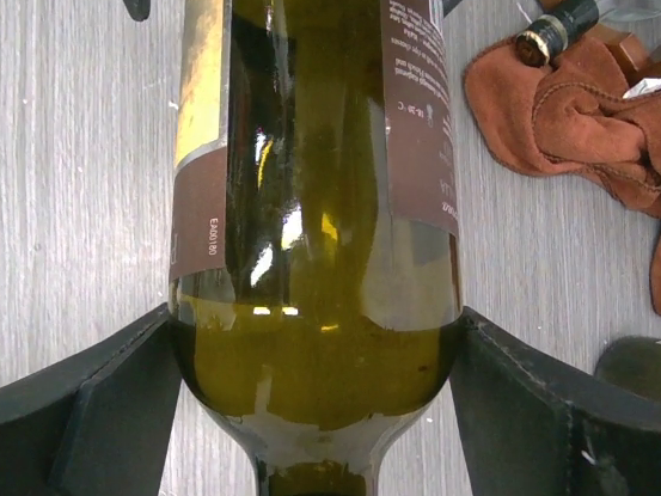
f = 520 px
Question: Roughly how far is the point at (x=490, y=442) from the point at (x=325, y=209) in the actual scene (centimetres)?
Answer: 5.9 centimetres

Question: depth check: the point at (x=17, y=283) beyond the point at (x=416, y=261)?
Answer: yes

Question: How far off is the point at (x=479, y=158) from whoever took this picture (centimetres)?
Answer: 38.1 centimetres

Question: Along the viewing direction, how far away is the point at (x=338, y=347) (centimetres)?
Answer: 10.3 centimetres

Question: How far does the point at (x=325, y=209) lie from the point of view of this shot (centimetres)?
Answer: 10.6 centimetres

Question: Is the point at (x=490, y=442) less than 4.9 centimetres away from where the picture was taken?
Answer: no

